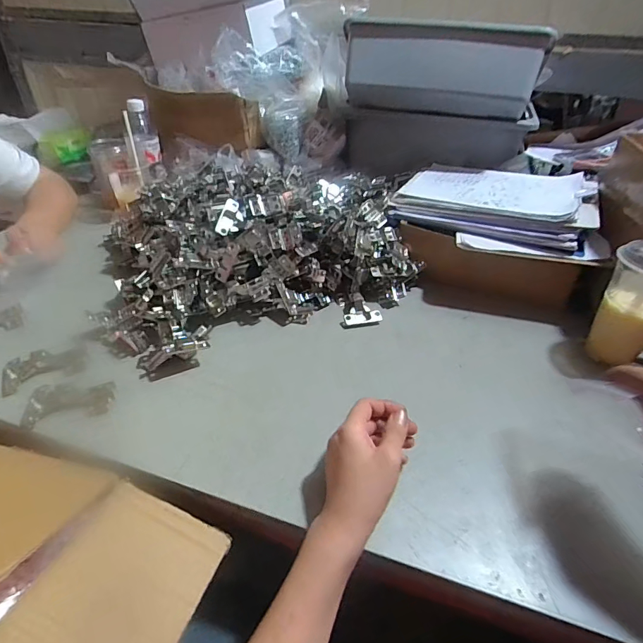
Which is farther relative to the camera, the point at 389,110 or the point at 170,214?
the point at 389,110

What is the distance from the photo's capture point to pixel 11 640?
0.30m

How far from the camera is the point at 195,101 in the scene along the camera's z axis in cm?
93.4

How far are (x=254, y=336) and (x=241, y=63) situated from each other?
0.62 metres

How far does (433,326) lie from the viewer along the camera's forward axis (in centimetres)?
63.7

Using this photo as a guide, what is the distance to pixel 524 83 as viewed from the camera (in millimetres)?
745

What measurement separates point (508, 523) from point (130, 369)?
18.43 inches

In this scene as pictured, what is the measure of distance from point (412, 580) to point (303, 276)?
43.9 cm

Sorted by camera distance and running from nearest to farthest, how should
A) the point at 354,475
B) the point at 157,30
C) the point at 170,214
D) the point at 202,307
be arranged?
the point at 354,475, the point at 202,307, the point at 170,214, the point at 157,30

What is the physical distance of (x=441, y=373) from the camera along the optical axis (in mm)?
570

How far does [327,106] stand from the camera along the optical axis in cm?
90.6

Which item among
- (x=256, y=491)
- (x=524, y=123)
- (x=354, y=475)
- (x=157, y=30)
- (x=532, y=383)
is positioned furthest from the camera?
(x=157, y=30)

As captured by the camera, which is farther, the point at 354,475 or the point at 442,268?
the point at 442,268

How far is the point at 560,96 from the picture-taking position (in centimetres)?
115.2

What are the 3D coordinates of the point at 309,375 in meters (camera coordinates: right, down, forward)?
(-0.016, 0.074, 0.573)

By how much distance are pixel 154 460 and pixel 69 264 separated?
481 mm

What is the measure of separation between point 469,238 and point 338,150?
0.42 m

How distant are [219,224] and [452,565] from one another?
0.53 m

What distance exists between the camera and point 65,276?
714 mm

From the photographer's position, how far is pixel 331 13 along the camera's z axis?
0.94 m

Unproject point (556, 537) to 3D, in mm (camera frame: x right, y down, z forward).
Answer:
(223, 204, 394)

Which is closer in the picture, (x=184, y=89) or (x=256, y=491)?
(x=256, y=491)

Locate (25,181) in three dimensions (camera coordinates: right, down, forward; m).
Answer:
(-0.605, -0.286, 0.850)
